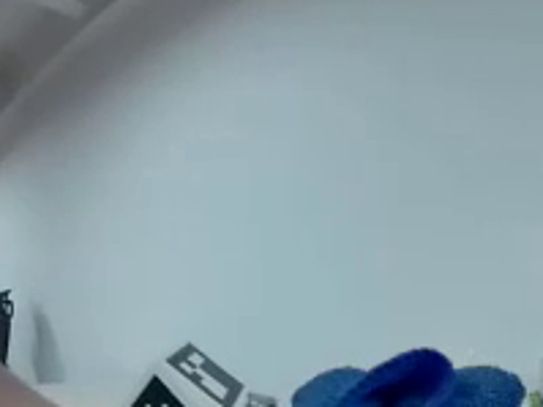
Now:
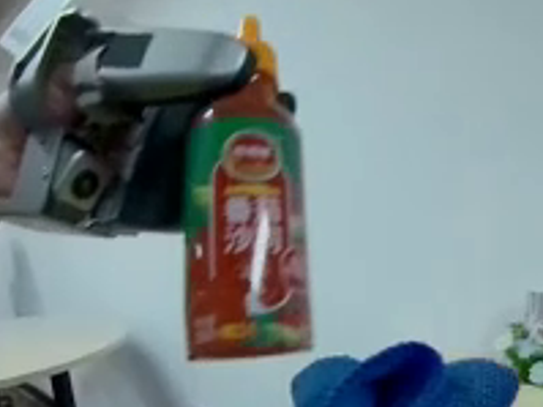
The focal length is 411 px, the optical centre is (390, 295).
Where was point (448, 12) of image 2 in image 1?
[452, 95]
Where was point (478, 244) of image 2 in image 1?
[492, 313]
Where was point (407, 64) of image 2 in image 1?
[417, 146]
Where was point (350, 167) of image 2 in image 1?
[367, 245]
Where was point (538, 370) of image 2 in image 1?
out of view
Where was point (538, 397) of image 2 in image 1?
out of view
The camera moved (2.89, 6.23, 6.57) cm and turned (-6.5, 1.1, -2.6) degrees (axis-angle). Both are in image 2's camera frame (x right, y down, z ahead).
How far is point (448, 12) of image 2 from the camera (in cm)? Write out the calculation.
Match in image 1: (452, 95)
Lens distortion: too large to triangulate
Depth by eye ≈ 90.3 cm
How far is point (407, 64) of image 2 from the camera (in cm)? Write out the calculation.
Match in image 1: (417, 146)
Lens distortion: too large to triangulate
Depth by eye ≈ 96.5 cm
